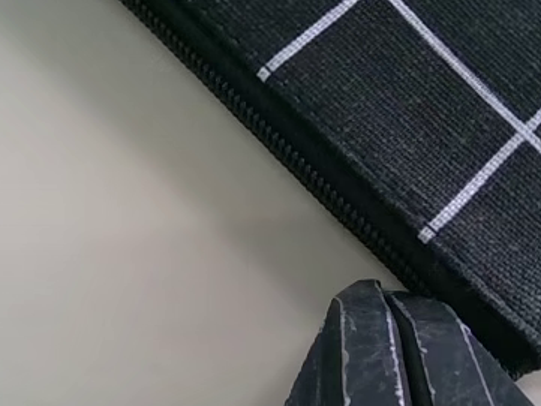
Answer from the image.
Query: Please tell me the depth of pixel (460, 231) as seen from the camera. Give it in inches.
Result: roughly 3.7 inches
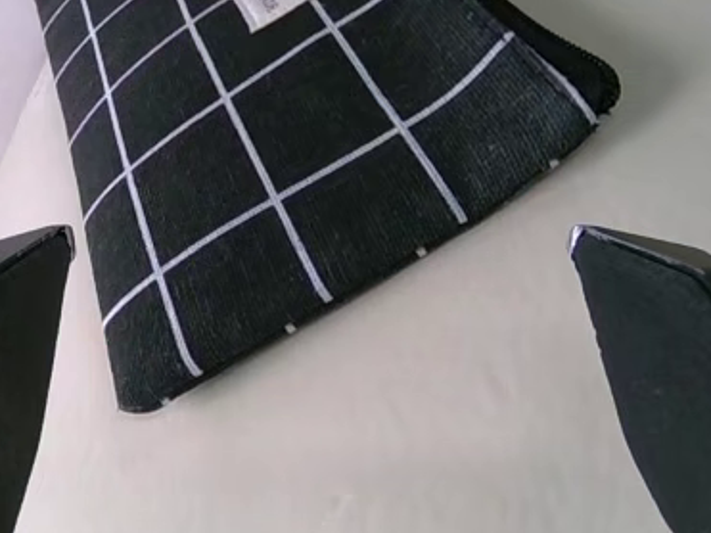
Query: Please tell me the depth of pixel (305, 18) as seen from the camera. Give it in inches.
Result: roughly 8.9 inches
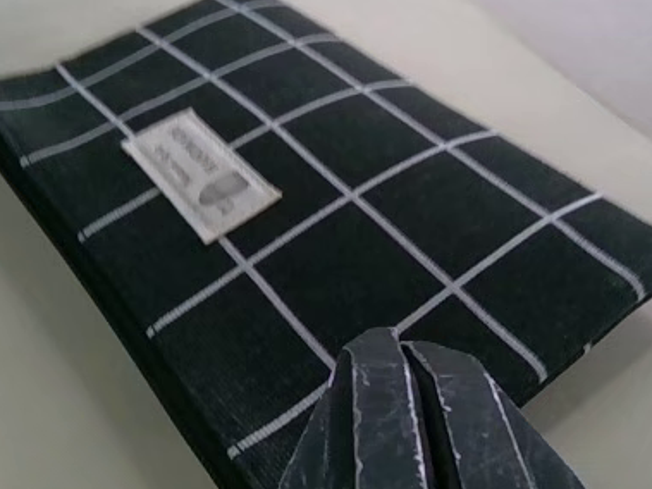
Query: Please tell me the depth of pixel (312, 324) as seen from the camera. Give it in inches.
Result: roughly 6.4 inches
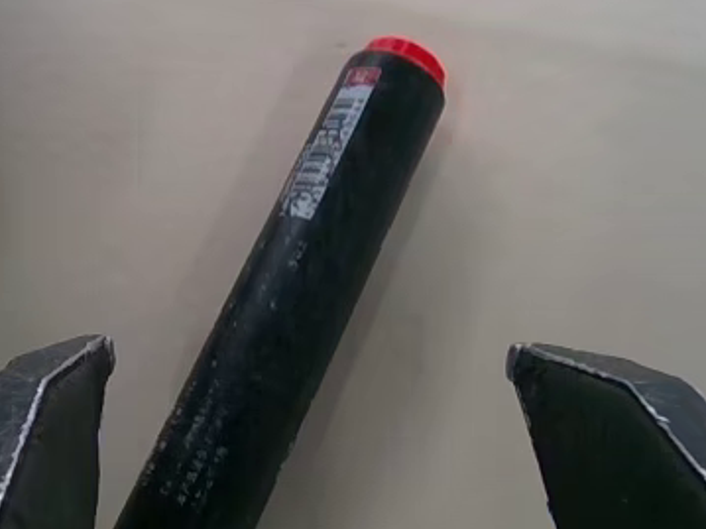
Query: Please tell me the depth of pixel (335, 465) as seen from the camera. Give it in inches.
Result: roughly 4.8 inches
